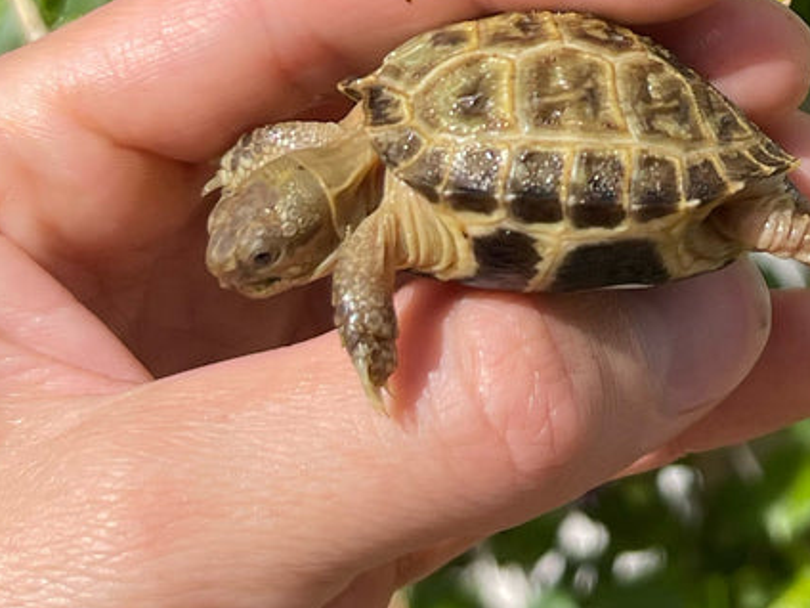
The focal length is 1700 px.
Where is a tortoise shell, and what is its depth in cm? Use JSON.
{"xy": [560, 146], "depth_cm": 18.7}
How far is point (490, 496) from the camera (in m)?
0.184
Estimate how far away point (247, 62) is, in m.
0.223
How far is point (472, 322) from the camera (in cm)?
19.2
